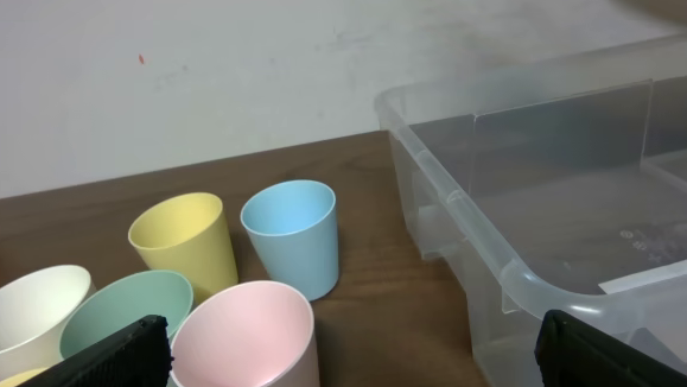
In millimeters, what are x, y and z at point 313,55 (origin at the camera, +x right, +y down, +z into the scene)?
(-42, -195, 545)

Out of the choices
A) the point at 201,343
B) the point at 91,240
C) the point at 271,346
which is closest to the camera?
the point at 201,343

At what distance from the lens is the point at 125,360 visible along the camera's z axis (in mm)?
78

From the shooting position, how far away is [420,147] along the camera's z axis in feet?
0.821

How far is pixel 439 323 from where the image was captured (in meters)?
0.295

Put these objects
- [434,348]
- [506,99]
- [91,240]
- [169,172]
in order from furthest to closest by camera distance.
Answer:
[169,172] → [91,240] → [506,99] → [434,348]

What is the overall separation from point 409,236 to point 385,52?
29.6 centimetres

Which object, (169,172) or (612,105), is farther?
(169,172)

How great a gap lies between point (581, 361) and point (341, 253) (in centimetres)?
31.9

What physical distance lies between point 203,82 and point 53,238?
0.282m

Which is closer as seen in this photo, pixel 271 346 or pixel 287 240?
pixel 271 346

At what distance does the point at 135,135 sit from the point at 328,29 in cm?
33.0

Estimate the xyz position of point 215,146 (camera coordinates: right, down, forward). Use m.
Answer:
(-0.201, -0.074, 0.606)

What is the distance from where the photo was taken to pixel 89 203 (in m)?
0.554

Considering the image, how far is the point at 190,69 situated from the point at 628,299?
560mm

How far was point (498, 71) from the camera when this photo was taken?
35.6cm

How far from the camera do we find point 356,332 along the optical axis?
0.979ft

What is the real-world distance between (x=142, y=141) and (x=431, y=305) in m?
0.501

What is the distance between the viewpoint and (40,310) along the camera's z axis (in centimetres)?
27.9

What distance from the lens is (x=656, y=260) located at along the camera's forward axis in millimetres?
312

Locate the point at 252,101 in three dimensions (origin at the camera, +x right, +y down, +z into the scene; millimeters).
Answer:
(-136, -136, 574)

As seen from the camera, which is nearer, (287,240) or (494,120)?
(287,240)

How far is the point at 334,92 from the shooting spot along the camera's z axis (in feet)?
1.891
